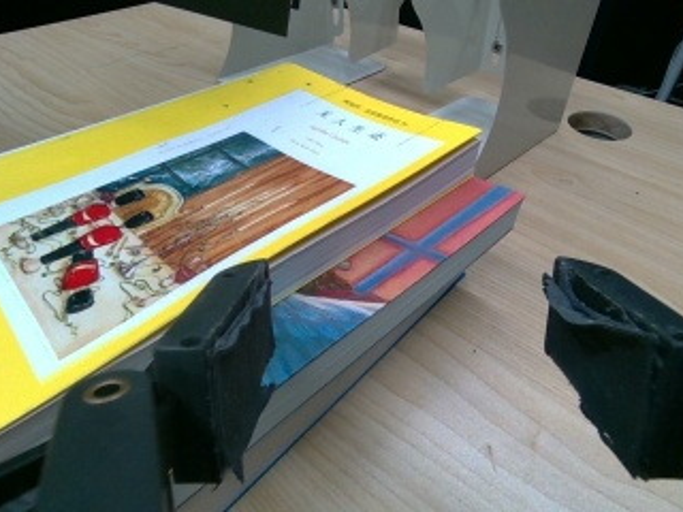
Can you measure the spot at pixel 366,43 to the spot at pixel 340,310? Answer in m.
0.323

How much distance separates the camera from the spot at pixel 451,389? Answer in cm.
19.3

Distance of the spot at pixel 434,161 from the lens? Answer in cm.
18.5

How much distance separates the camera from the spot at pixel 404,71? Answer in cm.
43.9

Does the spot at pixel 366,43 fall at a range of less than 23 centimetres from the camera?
no

